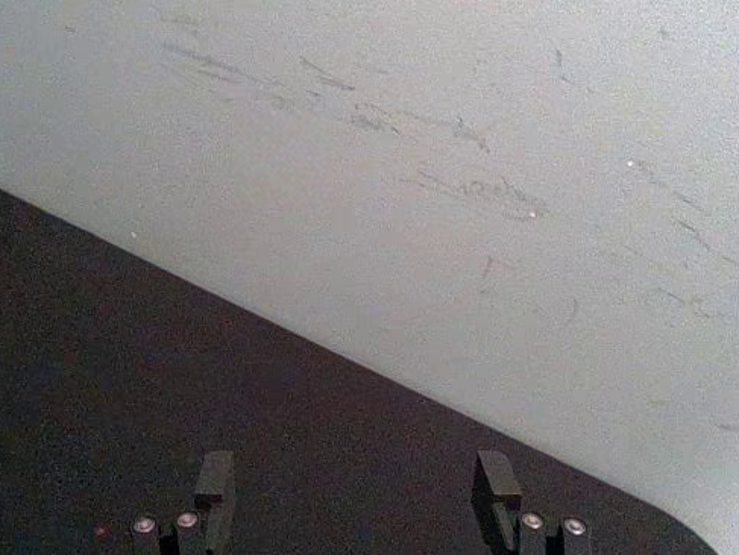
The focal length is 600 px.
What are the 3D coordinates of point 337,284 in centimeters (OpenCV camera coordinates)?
(-2.4, 0.5, 43.5)

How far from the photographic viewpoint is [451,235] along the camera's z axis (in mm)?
406

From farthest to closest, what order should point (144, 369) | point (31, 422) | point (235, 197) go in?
point (235, 197)
point (144, 369)
point (31, 422)

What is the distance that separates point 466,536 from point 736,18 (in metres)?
0.318

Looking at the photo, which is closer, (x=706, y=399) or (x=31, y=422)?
(x=31, y=422)

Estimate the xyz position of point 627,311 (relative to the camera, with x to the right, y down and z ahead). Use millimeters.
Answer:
(167, 22, 400)

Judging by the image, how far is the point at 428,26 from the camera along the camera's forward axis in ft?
1.193

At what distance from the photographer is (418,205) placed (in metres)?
0.404

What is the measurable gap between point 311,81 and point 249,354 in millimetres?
186

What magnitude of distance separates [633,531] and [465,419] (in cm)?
12.9

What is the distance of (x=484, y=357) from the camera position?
1.418 ft

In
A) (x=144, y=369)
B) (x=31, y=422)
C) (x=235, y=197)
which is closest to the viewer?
(x=31, y=422)

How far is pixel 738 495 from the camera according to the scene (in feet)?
1.411

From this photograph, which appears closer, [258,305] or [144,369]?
[144,369]

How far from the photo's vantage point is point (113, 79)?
1.368 feet

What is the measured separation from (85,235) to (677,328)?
42.4 centimetres

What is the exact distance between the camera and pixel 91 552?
0.804ft

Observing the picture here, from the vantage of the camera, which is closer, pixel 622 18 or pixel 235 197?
pixel 622 18

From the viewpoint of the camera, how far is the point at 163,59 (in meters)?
0.405

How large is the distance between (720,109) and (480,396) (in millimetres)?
236

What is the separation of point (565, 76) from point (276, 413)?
26.4 cm

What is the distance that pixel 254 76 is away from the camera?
0.396 metres

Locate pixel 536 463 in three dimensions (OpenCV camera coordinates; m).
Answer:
(0.116, 0.130, 0.423)
